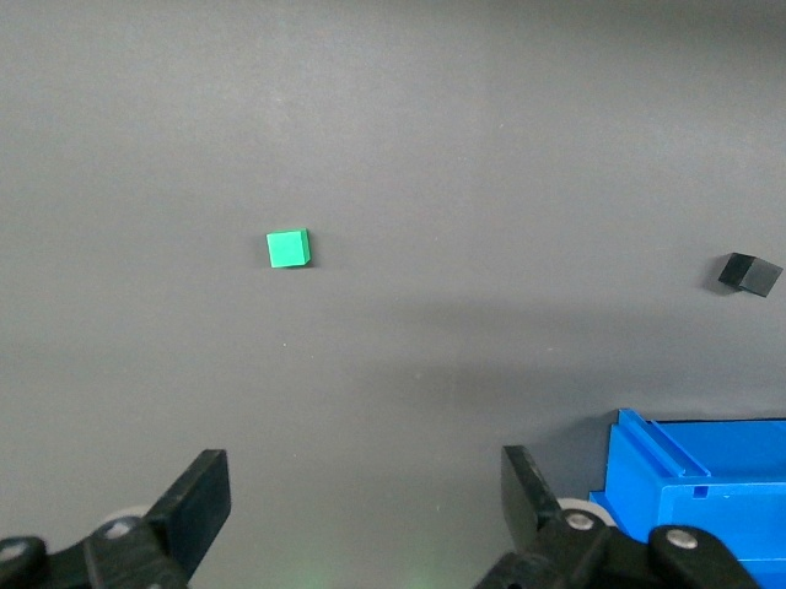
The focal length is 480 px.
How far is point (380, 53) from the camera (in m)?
0.479
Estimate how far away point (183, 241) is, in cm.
52.4
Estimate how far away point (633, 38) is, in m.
0.476
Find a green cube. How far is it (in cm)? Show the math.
Location: (287, 246)
Endpoints: (270, 251), (308, 246)
Span in the image = sqrt((308 - 270)**2 + (251 - 246)**2) = 38 px
True span ~ 4.0 cm
Depth = focal length * true span / span in the image = 480 * 4.0 / 38 = 50.5 cm
